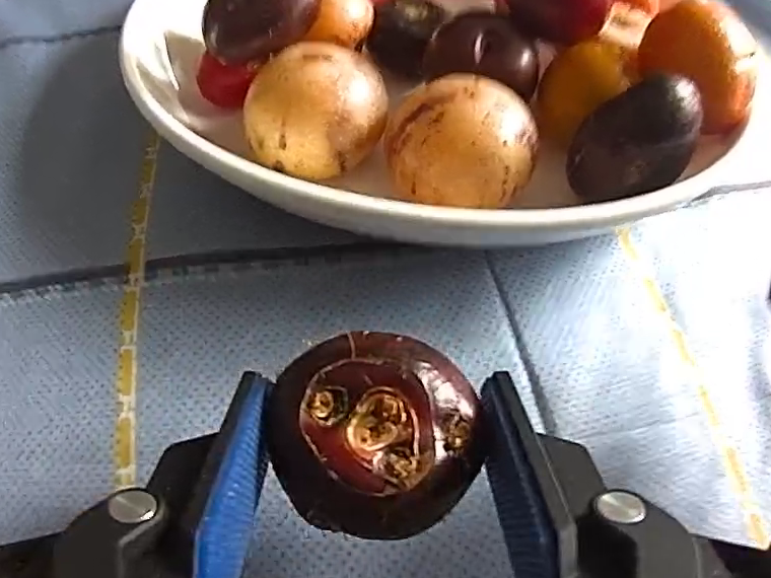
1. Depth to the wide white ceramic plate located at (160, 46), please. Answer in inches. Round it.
9 in
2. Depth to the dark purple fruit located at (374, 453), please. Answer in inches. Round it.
4 in
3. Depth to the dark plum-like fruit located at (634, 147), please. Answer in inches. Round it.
6 in
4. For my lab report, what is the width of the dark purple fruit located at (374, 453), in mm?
36 mm
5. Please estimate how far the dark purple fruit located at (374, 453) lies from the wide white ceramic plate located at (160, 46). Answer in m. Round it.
0.19 m
